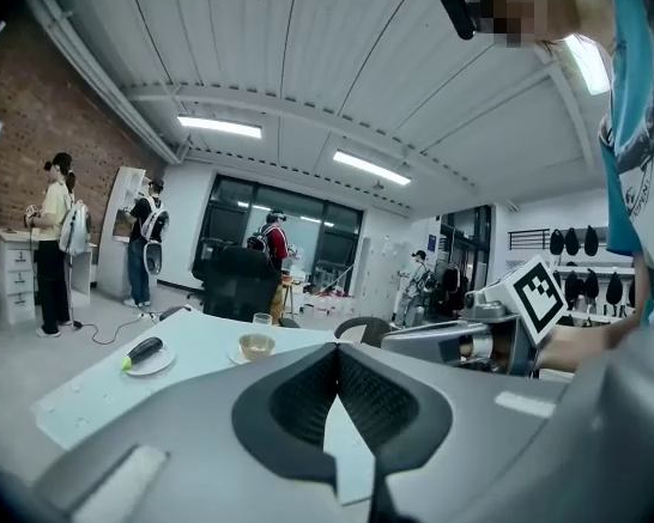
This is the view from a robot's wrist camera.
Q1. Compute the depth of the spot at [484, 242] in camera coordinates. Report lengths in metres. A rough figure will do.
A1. 4.63 metres

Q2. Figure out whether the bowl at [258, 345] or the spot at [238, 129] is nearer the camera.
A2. the bowl at [258, 345]

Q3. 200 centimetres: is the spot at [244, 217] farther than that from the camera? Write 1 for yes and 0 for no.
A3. 1

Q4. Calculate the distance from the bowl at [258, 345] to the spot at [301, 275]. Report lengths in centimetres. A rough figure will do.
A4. 280 centimetres

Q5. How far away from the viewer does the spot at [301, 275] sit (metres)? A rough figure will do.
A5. 3.35 metres

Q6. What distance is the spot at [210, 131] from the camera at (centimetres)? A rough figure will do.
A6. 237 centimetres

